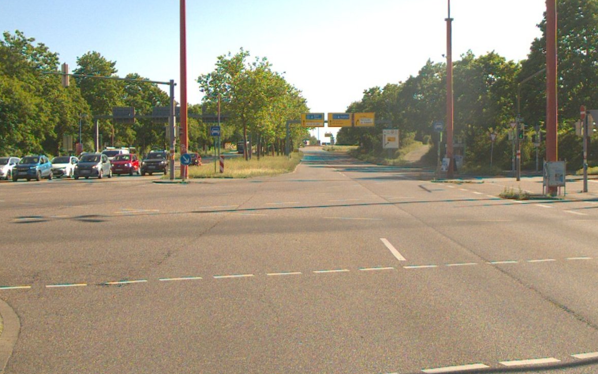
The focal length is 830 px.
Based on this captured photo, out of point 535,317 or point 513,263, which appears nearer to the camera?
point 535,317

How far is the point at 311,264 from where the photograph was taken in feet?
39.0

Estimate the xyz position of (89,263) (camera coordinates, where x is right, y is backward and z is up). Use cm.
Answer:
(-298, -1183, -104)

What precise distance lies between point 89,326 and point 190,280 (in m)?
2.79

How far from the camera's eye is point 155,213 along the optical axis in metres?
21.2

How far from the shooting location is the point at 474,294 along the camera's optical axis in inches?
372

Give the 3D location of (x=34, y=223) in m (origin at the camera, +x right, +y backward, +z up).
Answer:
(-5.74, -18.03, -0.76)

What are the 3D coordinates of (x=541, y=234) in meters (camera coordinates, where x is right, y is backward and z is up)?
(4.77, -16.23, -0.89)

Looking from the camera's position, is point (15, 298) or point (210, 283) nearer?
point (15, 298)

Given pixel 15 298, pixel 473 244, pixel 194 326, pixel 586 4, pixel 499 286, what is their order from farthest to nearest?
pixel 586 4, pixel 473 244, pixel 499 286, pixel 15 298, pixel 194 326

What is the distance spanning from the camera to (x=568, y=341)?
23.6 feet

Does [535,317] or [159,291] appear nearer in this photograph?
[535,317]

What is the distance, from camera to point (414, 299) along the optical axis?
908 centimetres

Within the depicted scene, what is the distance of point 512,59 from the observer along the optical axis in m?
72.7

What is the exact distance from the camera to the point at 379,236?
1583 cm

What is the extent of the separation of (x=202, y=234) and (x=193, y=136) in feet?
91.5

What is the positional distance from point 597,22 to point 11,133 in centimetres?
5161

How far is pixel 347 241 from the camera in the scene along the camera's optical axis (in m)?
14.8

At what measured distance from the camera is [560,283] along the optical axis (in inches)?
407

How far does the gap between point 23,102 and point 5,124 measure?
10.8 ft

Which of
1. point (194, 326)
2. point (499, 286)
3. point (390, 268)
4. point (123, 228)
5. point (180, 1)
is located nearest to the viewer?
point (194, 326)

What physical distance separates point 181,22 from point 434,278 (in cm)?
3925

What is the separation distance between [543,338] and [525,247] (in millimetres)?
7139
